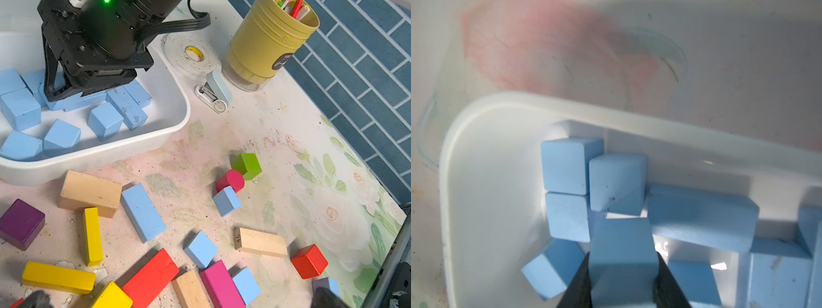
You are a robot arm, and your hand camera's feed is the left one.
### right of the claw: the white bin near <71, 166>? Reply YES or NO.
NO

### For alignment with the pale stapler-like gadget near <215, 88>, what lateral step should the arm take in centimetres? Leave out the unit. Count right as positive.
+5.9

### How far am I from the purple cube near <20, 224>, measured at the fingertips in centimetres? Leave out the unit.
20.3

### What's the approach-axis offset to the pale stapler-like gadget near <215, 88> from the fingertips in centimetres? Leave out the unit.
37.2

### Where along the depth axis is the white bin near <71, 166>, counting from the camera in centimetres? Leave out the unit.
27.8

